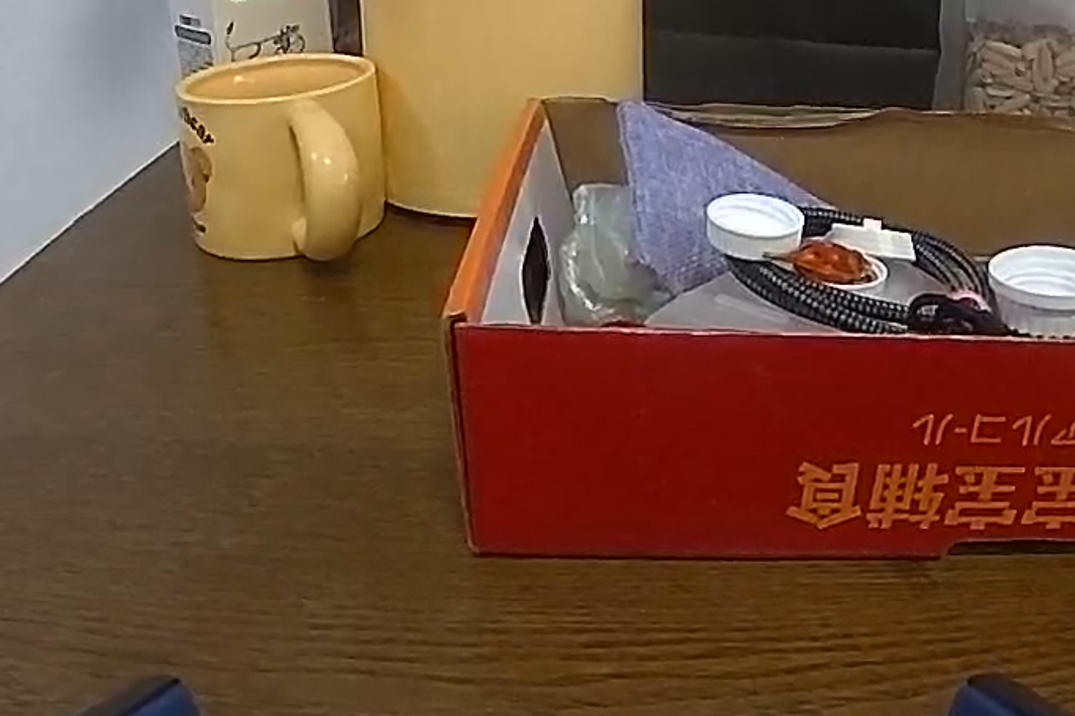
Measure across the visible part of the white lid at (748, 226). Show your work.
Actual size ≈ 3.0 cm
Endpoints: (707, 226), (803, 226)
Size in the image = 803 - 707 = 96 px
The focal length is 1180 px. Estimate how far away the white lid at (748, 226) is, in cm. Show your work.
Depth = focal length * actual size / size in the image = 1180 * 3.0 / 96 = 36.9 cm
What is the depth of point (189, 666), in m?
0.28
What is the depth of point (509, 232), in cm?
36.8
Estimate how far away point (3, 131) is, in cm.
84.3
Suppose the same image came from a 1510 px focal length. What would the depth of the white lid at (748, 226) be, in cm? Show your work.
Depth = focal length * actual size / size in the image = 1510 * 3.0 / 96 = 47.2 cm
